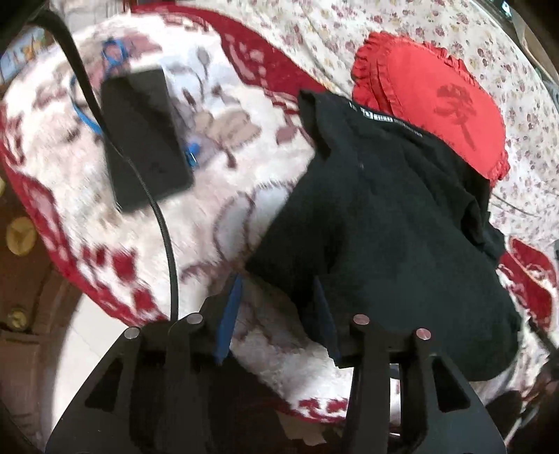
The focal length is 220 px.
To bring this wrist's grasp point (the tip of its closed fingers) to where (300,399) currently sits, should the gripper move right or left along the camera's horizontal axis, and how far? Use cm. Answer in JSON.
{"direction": "right", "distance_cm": 2.2}

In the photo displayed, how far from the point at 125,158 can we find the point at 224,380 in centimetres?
20.1

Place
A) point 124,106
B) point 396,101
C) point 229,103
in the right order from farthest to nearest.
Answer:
1. point 396,101
2. point 229,103
3. point 124,106

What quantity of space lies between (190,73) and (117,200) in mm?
190

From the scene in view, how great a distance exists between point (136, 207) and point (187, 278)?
7.5 cm

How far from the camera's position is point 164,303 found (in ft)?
0.490

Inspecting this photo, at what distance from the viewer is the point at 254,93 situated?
27.2cm

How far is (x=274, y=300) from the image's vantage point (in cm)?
15.3

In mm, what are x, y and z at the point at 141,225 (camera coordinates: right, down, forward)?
(-115, -3, 157)

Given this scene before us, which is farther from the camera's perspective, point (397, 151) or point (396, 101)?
point (396, 101)

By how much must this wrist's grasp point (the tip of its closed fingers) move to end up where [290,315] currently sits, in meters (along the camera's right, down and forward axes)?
(0.011, 0.029, 0.020)

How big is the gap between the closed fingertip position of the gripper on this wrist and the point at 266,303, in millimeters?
30

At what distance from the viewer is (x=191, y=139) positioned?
205mm

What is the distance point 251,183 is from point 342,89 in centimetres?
33.5

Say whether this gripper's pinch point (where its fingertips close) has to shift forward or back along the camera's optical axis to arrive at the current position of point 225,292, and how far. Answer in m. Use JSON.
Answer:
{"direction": "back", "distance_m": 0.030}

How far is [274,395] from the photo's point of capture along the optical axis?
0.150m

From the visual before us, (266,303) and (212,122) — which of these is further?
(212,122)

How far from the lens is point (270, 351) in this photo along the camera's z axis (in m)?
0.145

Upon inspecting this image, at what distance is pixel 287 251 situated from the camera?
14.9cm

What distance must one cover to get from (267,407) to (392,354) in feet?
0.469

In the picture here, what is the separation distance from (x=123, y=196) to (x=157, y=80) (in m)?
0.135

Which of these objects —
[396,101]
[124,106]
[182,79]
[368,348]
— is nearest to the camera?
[368,348]

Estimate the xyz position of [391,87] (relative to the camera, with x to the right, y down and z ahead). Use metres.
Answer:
(0.198, -0.245, 0.275)

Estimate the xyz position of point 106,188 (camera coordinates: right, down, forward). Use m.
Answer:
(-0.163, -0.039, 0.156)

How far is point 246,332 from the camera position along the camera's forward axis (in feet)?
0.482

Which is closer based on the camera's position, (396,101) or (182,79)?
(182,79)

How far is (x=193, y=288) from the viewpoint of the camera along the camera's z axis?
149 millimetres
